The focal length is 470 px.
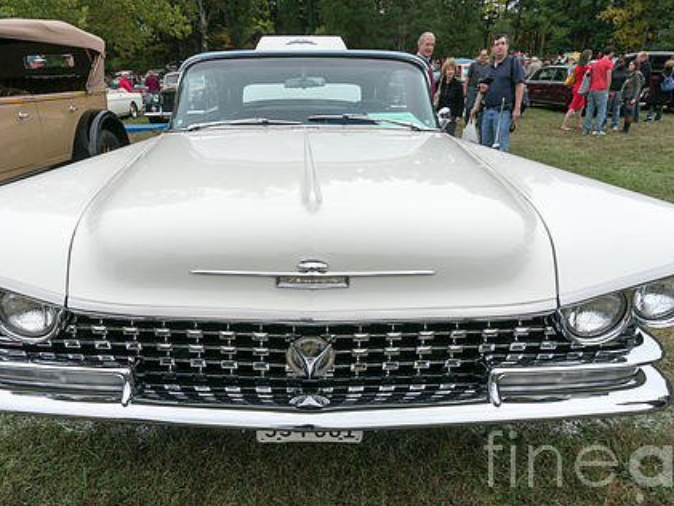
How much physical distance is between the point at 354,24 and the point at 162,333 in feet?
147

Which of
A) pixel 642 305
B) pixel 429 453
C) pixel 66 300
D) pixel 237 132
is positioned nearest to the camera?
pixel 66 300

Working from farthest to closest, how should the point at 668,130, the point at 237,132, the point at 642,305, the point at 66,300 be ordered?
the point at 668,130
the point at 237,132
the point at 642,305
the point at 66,300

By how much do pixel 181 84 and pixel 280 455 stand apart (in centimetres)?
238

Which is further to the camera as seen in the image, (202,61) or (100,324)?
(202,61)

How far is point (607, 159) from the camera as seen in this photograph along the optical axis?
28.9ft

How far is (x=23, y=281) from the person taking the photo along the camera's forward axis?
136 centimetres

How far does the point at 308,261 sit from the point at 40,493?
1.49 m

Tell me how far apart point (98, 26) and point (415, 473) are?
17076mm

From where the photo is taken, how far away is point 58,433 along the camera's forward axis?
2070mm

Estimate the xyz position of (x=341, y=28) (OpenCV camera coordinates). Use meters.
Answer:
(0.23, -19.16, 41.38)

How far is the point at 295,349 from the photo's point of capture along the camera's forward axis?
1.45 m

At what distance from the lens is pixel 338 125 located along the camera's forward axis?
2.73 metres

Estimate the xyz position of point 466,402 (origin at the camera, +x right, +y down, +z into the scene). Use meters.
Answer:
(0.41, 0.48, 1.51)

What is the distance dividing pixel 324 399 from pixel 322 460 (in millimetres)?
683

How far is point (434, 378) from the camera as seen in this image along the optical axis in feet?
5.15

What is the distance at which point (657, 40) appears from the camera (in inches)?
1603

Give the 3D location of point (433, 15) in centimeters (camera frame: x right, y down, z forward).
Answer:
(851, -2150, 4473)

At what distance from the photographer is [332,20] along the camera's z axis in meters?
41.5

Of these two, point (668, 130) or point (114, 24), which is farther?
point (114, 24)

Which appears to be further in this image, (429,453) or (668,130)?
(668,130)

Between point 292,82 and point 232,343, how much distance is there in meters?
2.05

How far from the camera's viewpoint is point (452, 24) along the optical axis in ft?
158
